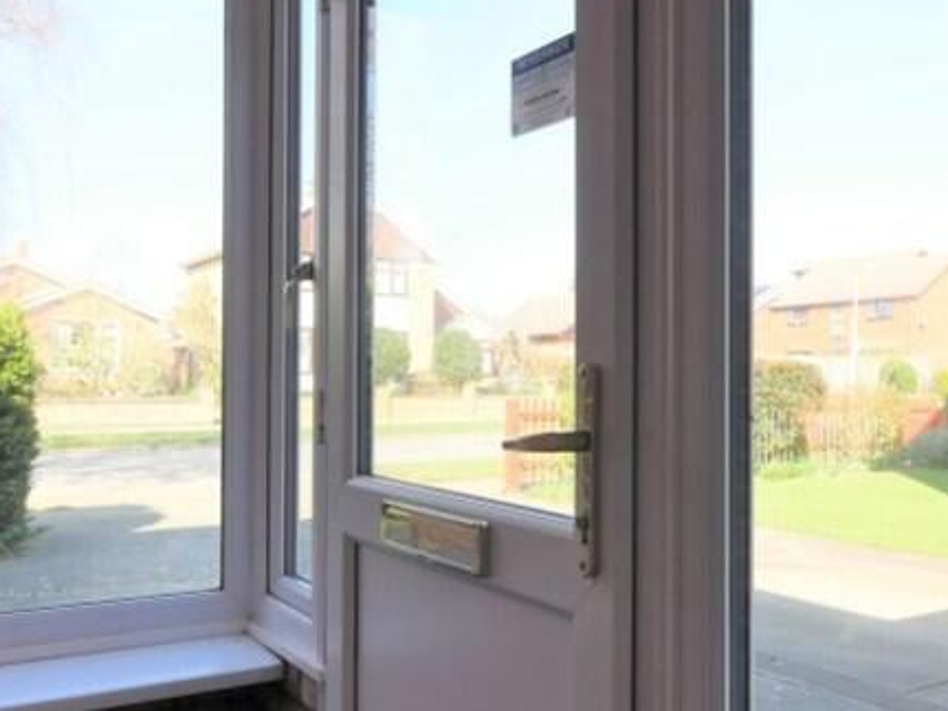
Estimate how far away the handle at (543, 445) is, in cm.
105.2
